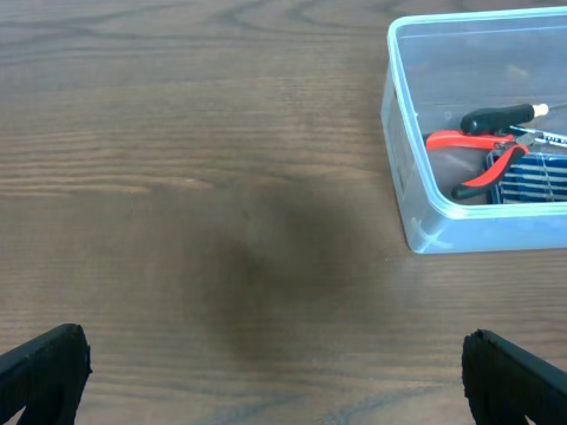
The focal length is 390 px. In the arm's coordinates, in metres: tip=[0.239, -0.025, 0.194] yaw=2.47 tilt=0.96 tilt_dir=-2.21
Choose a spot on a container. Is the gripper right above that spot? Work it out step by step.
Container: pixel (548, 54)
Spot straight below the gripper: (285, 398)
Error right in the picture ≈ 0.243 m
Error up in the picture ≈ 0.280 m
Picture right, in the arm's axes = (cos(yaw), sin(yaw)) = (cos(2.47), sin(2.47)) = (-0.783, 0.622)
Picture up, in the arm's axes = (-sin(yaw), cos(yaw)) = (-0.622, -0.783)
Move = error right * picture right + error up * picture up = 0.243 * (-0.783, 0.622) + 0.280 * (-0.622, -0.783) = (-0.364, -0.068) m
Goal = tip + move = (0.239, -0.025) + (-0.364, -0.068) = (-0.125, -0.093) m
Distance to move = sqrt((-0.364)^2 + (-0.068)^2) = 0.370 m
Lined up (within 0.02 m)? 0.370 >= 0.02, so no
